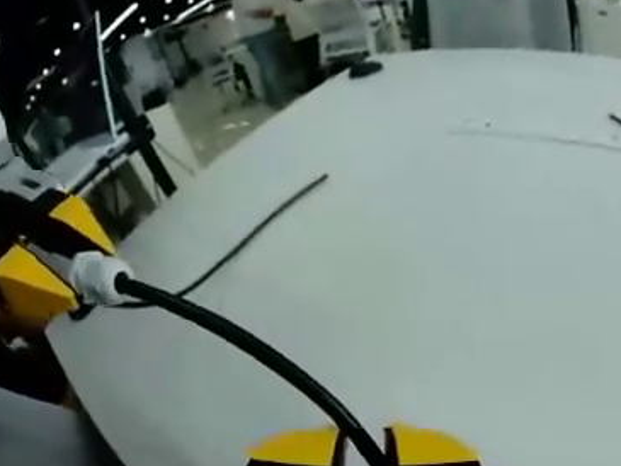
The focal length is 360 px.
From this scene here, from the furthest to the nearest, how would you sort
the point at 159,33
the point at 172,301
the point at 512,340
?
the point at 159,33
the point at 512,340
the point at 172,301

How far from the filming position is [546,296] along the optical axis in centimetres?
23.7

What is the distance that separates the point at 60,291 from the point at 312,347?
0.667 ft

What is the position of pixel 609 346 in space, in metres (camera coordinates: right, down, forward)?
(0.212, 0.079, 0.182)

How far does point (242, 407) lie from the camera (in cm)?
25.8

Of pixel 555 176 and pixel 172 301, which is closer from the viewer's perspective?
pixel 172 301

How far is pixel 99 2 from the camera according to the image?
369.8 centimetres

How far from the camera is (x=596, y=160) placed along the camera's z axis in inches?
13.44

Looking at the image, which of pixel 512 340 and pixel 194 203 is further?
pixel 194 203

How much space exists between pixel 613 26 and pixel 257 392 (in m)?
3.67

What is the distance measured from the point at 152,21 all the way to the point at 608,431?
6.25 meters

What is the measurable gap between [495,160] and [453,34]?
2.592ft

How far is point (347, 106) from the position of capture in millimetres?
734

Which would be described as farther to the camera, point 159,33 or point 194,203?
point 159,33

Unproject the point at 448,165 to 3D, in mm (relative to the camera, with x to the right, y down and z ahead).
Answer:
(173, -87, 429)

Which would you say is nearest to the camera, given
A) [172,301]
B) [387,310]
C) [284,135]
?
[172,301]

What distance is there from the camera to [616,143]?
352mm

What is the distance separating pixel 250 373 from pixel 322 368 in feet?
0.21

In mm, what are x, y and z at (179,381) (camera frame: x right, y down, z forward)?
(-125, 135, 299)

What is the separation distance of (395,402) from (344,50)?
2.97m

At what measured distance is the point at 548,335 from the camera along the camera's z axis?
21.2 cm

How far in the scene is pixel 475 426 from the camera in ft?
0.61

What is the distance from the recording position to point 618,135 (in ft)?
1.20
